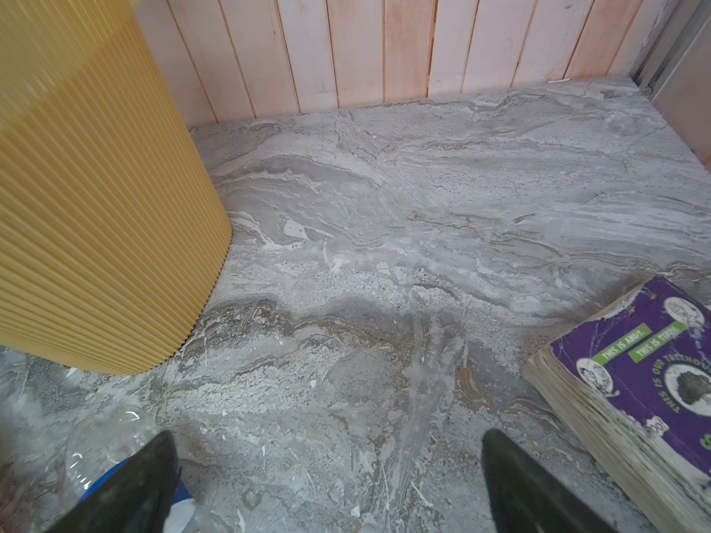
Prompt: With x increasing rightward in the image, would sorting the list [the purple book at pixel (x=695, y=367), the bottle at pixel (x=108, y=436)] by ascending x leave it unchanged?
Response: no

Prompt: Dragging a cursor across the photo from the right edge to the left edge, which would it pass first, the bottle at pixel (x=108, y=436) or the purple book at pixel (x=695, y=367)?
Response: the purple book

